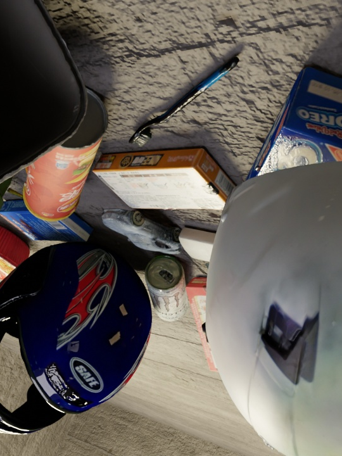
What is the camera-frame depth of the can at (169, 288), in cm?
89.4
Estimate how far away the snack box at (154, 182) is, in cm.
62.5
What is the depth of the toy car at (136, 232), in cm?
73.7
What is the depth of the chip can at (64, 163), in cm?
63.8
